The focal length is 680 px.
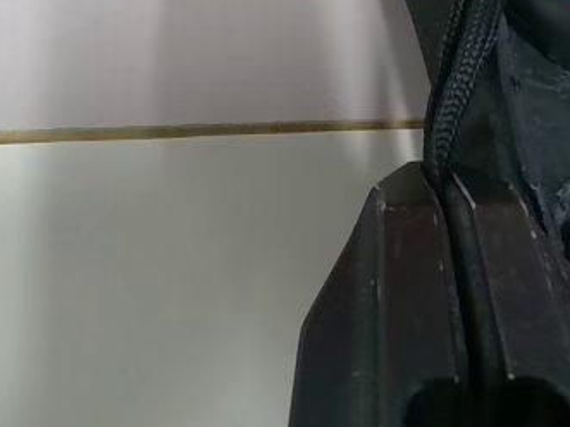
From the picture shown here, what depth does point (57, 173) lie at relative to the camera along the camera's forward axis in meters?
0.113

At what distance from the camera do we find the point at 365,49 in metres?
0.132

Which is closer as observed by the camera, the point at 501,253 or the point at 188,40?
the point at 501,253

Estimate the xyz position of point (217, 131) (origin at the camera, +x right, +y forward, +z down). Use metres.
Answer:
(-0.011, 0.119, -0.014)

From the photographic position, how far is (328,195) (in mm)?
117

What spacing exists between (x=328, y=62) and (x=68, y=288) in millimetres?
60

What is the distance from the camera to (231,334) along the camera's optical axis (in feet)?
0.349

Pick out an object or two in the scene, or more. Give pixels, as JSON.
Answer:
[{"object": "thin black cord", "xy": [465, 45]}]

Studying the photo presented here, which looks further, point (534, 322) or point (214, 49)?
point (214, 49)

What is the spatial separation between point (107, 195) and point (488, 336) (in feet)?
0.231

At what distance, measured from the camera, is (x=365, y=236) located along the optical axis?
0.078 meters

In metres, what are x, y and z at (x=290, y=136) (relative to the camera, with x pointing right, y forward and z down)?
(0.001, 0.121, -0.014)

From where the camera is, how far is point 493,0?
0.320 ft

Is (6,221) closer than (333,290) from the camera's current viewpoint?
No

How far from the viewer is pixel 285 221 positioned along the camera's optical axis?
11.4 cm

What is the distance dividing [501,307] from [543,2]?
0.061 meters

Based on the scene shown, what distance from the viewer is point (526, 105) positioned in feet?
0.327

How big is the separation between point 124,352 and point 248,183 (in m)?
0.032
